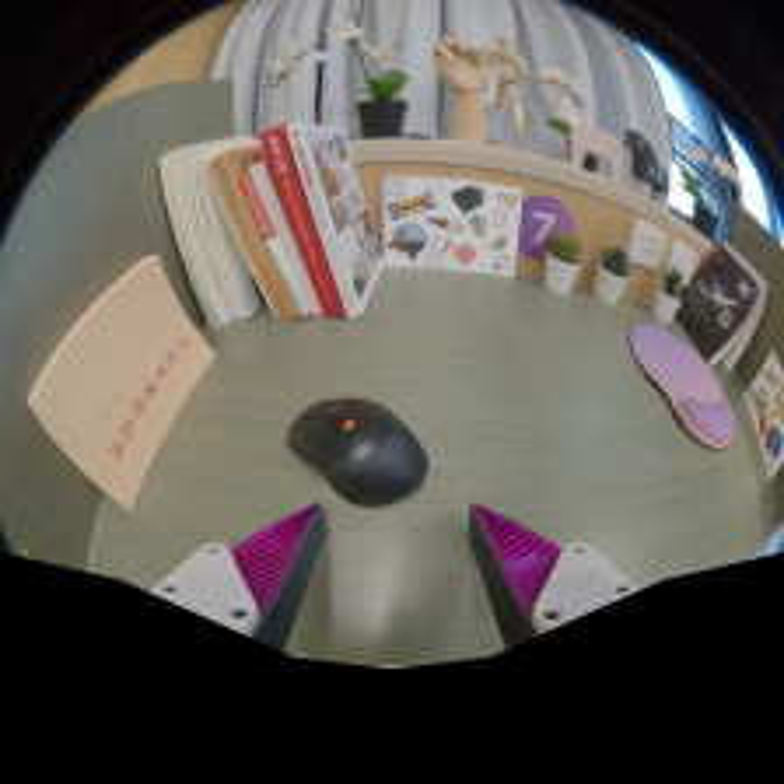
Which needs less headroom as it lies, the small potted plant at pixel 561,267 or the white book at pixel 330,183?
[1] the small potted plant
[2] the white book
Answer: [1]
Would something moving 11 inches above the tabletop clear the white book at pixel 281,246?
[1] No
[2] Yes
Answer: [2]
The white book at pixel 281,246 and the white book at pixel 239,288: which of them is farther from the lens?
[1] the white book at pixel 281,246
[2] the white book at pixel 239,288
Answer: [2]
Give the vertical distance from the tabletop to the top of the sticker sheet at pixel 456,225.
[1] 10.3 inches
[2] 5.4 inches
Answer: [2]
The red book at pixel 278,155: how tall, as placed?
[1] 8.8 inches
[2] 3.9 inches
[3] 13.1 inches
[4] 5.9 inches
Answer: [1]
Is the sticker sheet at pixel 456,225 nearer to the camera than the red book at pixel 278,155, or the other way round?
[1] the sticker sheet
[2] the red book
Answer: [2]
